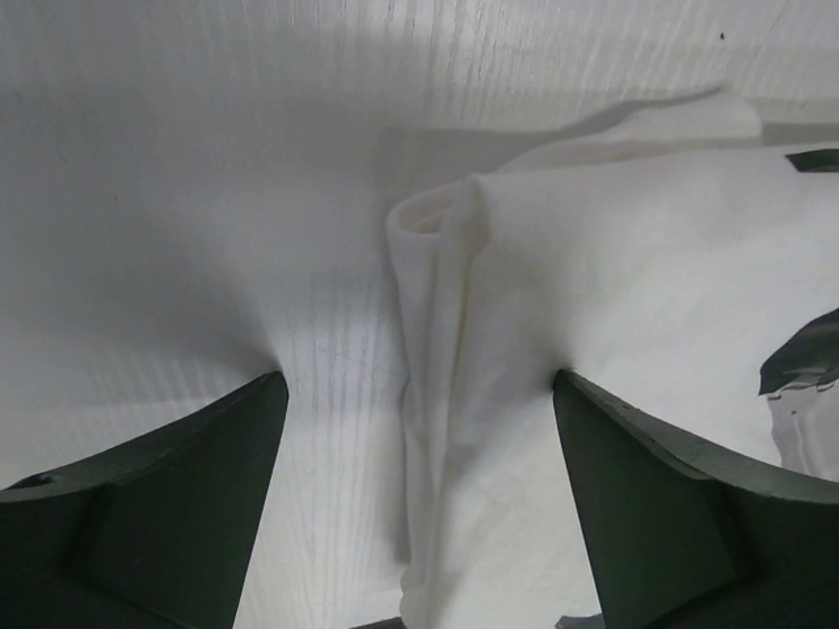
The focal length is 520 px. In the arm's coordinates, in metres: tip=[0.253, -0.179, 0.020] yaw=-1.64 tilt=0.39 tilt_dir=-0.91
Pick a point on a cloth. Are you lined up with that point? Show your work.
Cloth: pixel (648, 254)
Going straight down, the gripper lands at: (415, 377)
Gap right in the image ~ 0.050 m
Gap up in the image ~ 0.045 m
Image right, in the arm's axes = (cos(yaw), sin(yaw)) = (cos(-1.64), sin(-1.64)) = (-0.069, -0.998)
Image up, in the arm's axes = (-sin(yaw), cos(yaw)) = (0.998, -0.069)
Move = gap right * image right + gap up * image up = 0.050 * (-0.069, -0.998) + 0.045 * (0.998, -0.069) = (0.041, -0.053) m
New position = tip + move = (0.253, -0.179) + (0.041, -0.053) = (0.294, -0.232) m
Distance to move = sqrt(0.041**2 + (-0.053)**2) = 0.067 m
Lined up (within 0.02 m)? 0.067 >= 0.02, so no
